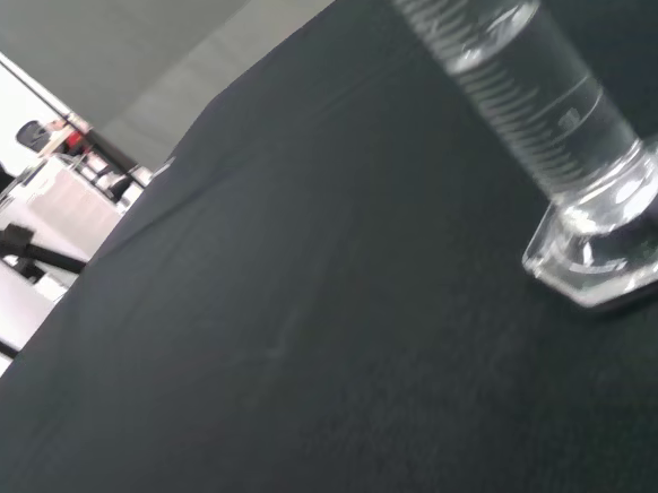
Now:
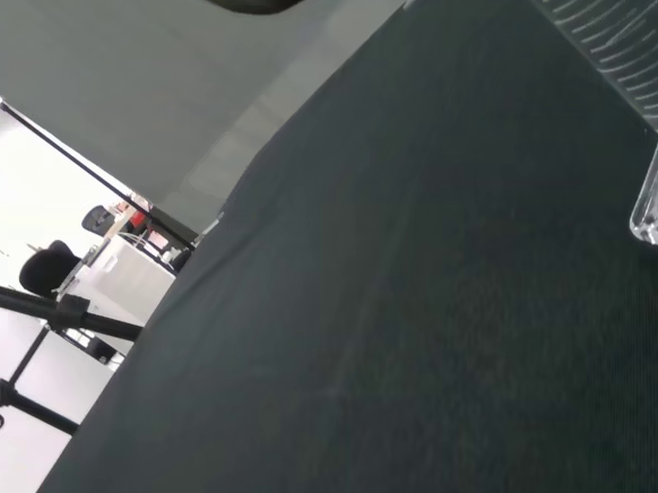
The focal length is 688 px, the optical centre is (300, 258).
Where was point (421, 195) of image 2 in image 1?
[365, 187]
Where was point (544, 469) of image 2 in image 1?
[433, 442]
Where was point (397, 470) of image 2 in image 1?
[322, 431]
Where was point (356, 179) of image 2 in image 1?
[308, 156]
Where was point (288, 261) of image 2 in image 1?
[238, 225]
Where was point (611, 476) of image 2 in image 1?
[479, 452]
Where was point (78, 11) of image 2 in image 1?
out of view
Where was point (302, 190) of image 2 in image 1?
[255, 154]
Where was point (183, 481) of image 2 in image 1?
[130, 418]
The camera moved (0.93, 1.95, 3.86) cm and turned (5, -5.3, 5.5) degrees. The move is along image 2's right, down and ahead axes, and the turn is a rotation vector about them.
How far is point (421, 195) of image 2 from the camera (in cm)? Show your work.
Match in image 1: (365, 187)
Lens distortion: small
With the camera's turn undone = (365, 187) rotated by (-5, 5.3, -5.5) degrees = (425, 238)
Shift in y = 238 - 195 = 43 px
Pixels from centre = 238 - 258 = -20 px
Depth = (focal length * move down - pixels from centre * move ahead) / shift = (688 * 1.95 - (-20) * 3.86) / 43 = (1341.6 - (-77.2)) / 43 = 1418.8 / 43 = 33.0 cm
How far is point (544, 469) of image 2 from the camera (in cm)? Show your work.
Match in image 1: (433, 442)
Lens distortion: small
With the camera's turn undone = (433, 442) rotated by (-5, 5.3, -5.5) degrees = (526, 496)
Shift in y = 496 - 469 = 27 px
Pixels from centre = 496 - 258 = 238 px
Depth = (focal length * move down - pixels from centre * move ahead) / shift = (688 * 1.95 - 238 * 3.86) / 27 = (1341.6 - 918.68) / 27 = 422.92 / 27 = 15.7 cm
